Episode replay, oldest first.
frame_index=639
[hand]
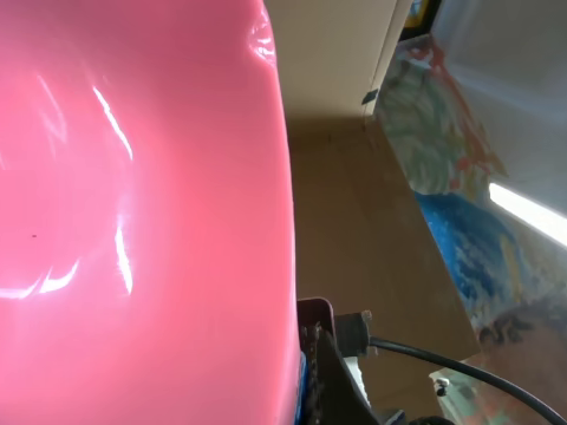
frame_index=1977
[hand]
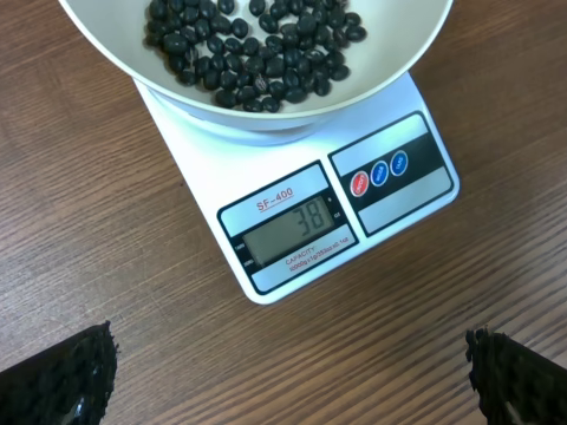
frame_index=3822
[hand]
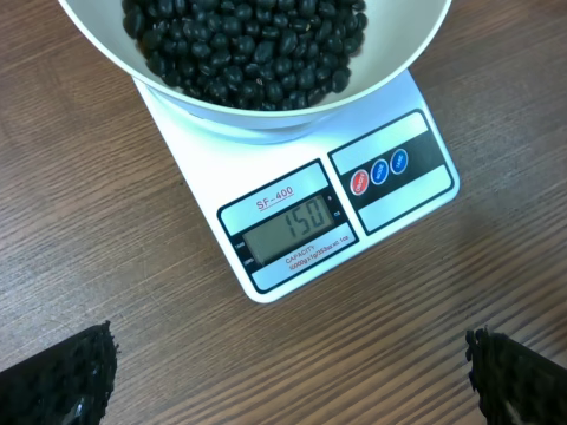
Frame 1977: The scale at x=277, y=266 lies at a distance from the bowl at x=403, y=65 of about 0.13 metres.
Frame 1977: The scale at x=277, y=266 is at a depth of 0.22 metres.
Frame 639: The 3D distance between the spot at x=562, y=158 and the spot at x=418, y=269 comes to 1.54 metres.
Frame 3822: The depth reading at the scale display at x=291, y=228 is 0.22 metres.
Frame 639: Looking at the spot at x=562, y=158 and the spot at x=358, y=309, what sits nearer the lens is the spot at x=358, y=309.
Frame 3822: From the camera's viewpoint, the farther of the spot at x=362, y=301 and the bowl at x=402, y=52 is the spot at x=362, y=301.
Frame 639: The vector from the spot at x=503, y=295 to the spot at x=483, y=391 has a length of 0.54 metres.
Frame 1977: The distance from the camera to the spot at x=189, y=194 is 0.24 metres.
